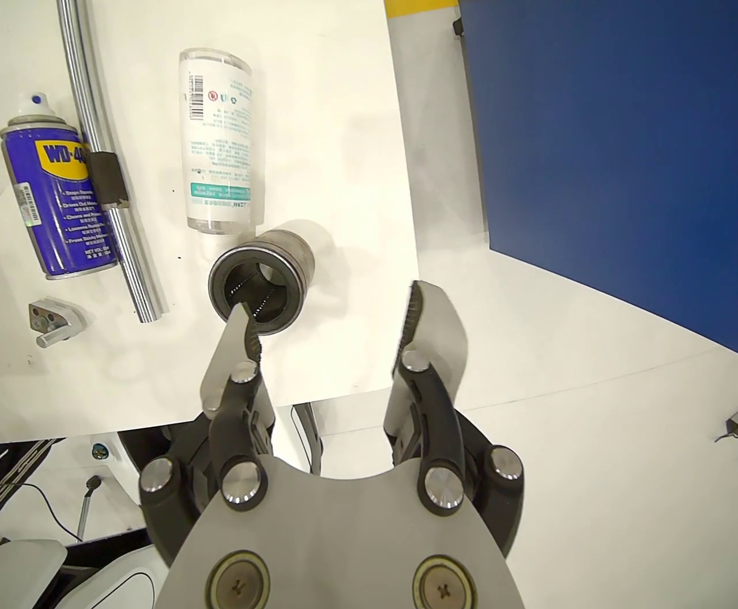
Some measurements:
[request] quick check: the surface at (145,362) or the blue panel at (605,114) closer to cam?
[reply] The surface at (145,362).
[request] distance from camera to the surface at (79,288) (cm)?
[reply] 22.2 cm.
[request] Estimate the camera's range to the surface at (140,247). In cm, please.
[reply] 21.0 cm.
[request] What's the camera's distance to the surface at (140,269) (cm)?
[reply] 20.6 cm.
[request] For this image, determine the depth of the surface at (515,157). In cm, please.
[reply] 55.7 cm.
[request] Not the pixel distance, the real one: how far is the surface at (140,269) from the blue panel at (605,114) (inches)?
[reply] 22.0 in.
